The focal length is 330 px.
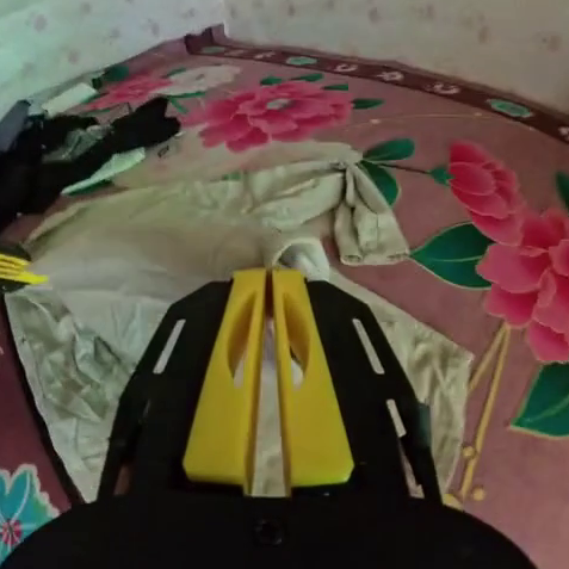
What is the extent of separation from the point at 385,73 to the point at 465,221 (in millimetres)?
1004

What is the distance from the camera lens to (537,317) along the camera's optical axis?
45.5 centimetres

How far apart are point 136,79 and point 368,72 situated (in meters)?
1.23

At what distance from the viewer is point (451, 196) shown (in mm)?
664

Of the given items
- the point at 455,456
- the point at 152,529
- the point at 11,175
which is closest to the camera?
the point at 152,529

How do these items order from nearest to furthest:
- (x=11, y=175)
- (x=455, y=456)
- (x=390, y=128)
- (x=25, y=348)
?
(x=455, y=456), (x=25, y=348), (x=11, y=175), (x=390, y=128)

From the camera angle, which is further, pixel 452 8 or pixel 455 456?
pixel 452 8

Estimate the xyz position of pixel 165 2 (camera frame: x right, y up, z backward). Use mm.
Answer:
(-708, 1719, -1541)

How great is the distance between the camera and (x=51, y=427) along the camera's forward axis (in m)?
0.36

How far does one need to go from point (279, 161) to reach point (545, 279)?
63.2 centimetres

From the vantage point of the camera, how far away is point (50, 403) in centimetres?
38.2

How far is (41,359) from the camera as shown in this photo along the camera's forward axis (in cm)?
42.9

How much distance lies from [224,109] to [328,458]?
3.994 feet

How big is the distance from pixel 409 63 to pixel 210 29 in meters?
1.37

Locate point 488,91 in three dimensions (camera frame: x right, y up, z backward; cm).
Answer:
(83.4, 76.6, -108.4)

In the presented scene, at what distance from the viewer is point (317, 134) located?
88.3 centimetres

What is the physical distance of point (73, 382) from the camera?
1.322ft

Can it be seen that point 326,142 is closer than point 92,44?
Yes

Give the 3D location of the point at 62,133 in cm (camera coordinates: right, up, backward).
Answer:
(-72.8, 49.8, -89.3)

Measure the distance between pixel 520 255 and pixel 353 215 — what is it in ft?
1.09

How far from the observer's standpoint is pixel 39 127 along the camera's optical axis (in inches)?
33.71

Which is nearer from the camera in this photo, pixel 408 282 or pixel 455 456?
pixel 455 456

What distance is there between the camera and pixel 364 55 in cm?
143.3
